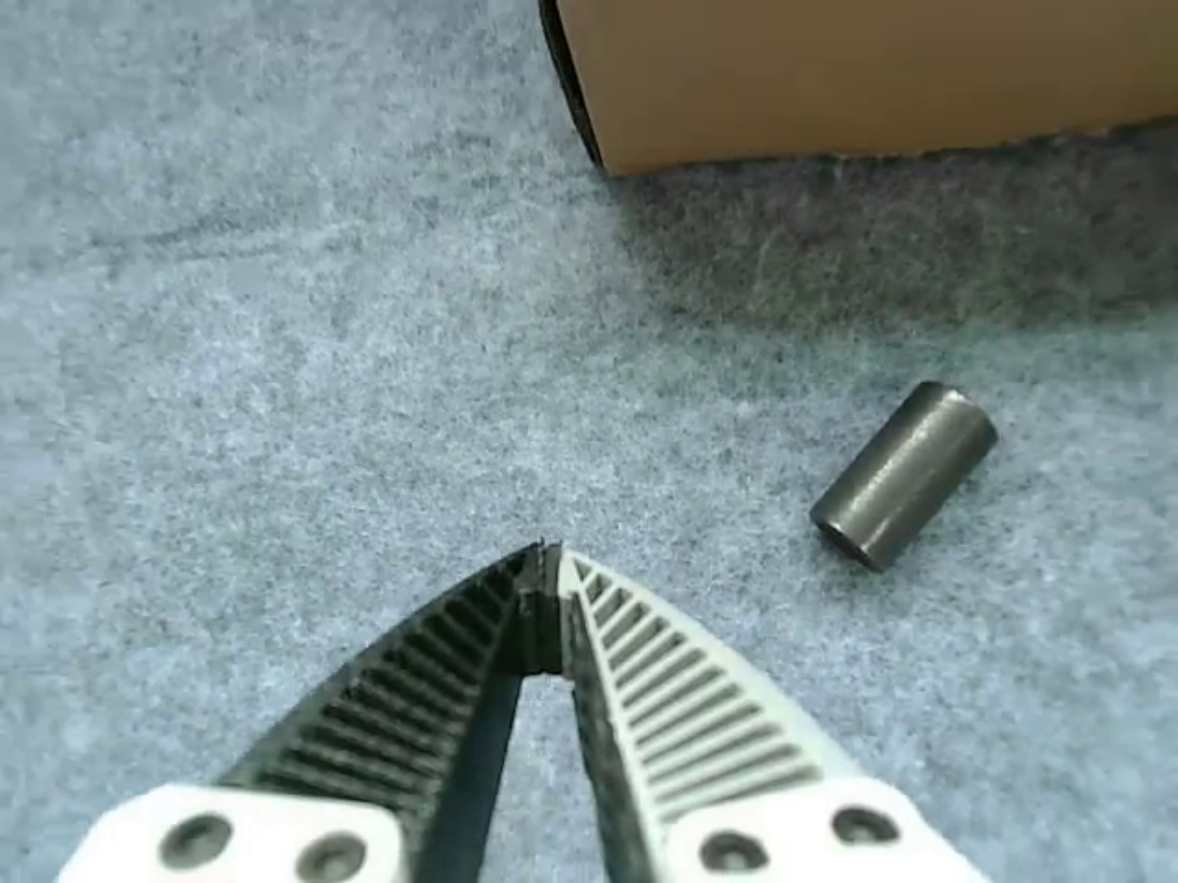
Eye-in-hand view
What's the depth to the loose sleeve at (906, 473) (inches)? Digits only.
5.9
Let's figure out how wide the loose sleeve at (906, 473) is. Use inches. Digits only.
0.6
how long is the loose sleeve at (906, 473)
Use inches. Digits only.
1.4
